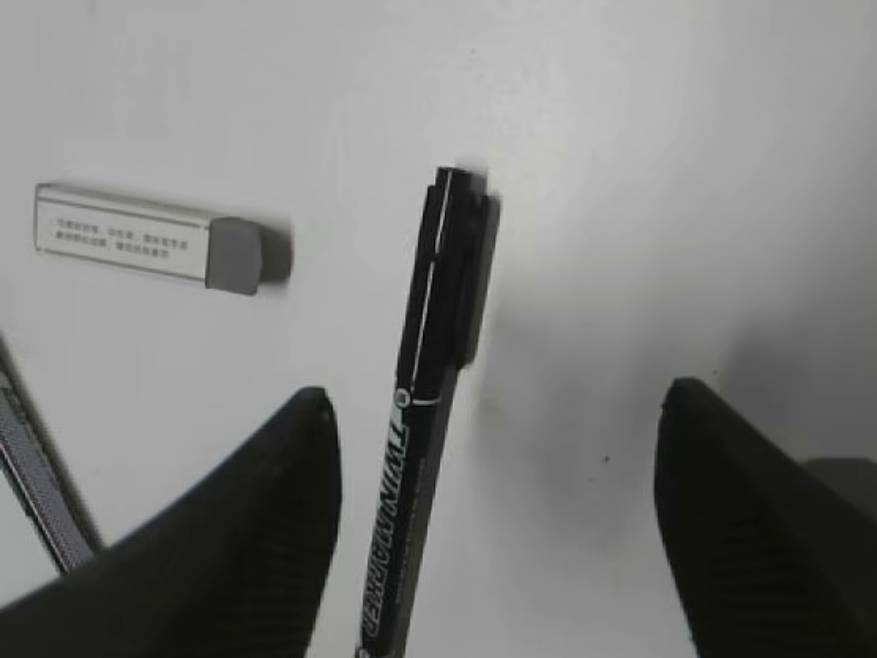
**Question:** Tell me the distance between the camera and the eraser at (150, 234).
A) 11.4 centimeters
B) 16.7 centimeters
C) 35.4 centimeters
D) 24.3 centimeters
**Answer:** B

**Question:** Not the length, the width: how wide is the eraser at (150, 234)?
A) 2.9 centimeters
B) 5.5 centimeters
C) 1.5 centimeters
D) 10.4 centimeters
**Answer:** C

